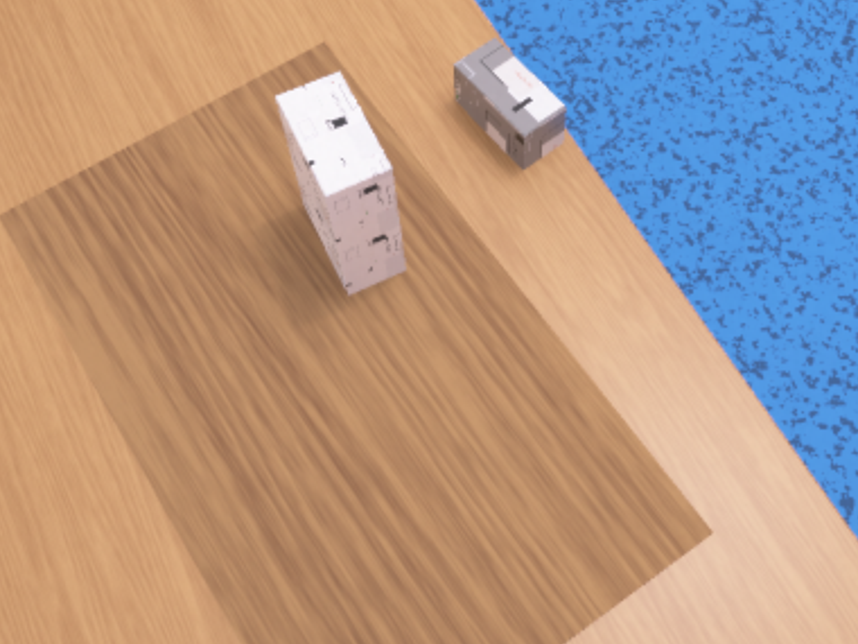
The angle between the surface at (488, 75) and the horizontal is 1°.
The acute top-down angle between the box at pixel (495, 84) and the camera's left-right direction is 53°.
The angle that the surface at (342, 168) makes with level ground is 0°.
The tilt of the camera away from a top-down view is 25°.
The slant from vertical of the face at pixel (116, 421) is 83°.
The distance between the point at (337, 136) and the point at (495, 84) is 0.153 m.
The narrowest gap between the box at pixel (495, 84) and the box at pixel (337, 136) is 0.090 m.
